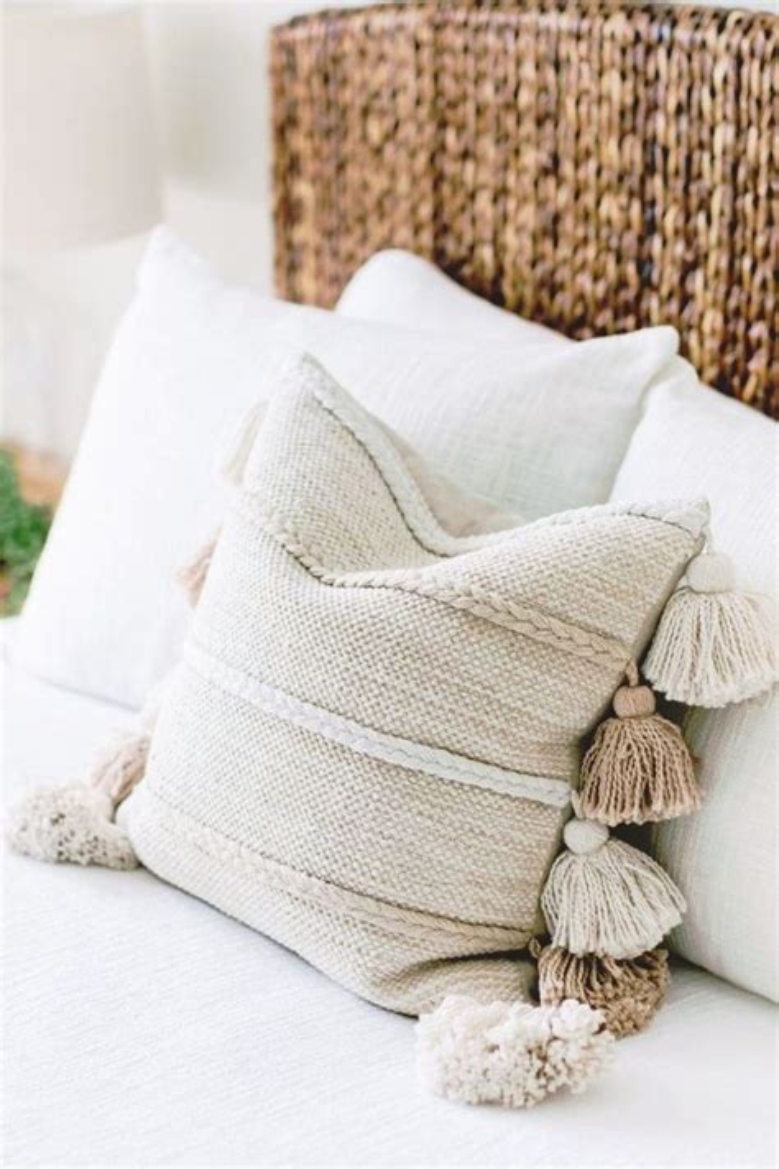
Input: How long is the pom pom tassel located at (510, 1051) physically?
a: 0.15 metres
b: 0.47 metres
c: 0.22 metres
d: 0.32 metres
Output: a
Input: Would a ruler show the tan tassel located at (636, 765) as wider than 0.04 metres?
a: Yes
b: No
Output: a
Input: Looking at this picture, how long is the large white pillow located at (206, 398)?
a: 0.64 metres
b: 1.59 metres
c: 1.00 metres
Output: a
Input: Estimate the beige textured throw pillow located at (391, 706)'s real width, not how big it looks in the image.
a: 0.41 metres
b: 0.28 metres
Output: a
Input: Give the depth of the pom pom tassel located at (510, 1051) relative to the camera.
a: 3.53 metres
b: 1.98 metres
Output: b
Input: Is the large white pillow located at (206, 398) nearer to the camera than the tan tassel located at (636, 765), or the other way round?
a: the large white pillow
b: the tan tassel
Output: b
